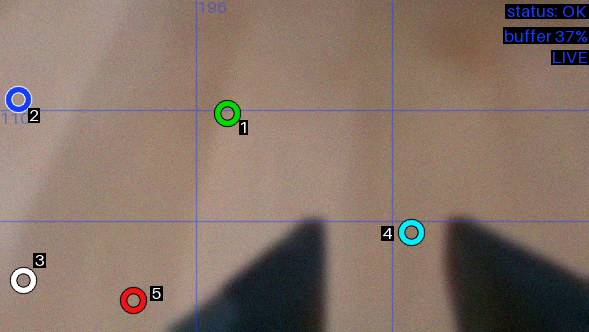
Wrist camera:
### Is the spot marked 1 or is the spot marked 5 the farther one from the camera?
the spot marked 1

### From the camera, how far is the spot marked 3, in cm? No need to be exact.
15 cm

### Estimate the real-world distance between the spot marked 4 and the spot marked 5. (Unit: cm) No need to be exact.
8 cm

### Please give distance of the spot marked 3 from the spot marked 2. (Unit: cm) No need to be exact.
7 cm

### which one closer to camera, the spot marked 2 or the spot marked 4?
the spot marked 4

